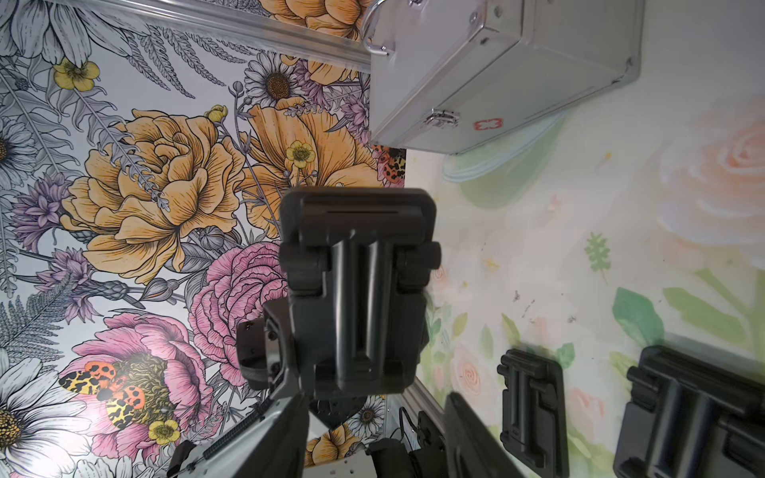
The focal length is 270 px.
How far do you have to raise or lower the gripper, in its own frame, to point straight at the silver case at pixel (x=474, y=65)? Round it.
You'd move 12 centimetres up.

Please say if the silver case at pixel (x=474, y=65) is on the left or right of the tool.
Right, that's it.

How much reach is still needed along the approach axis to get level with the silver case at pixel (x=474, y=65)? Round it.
The silver case at pixel (x=474, y=65): 19 centimetres.

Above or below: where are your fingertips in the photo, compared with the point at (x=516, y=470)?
In the photo, the fingertips are above the point at (x=516, y=470).

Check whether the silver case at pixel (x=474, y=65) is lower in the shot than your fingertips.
No.

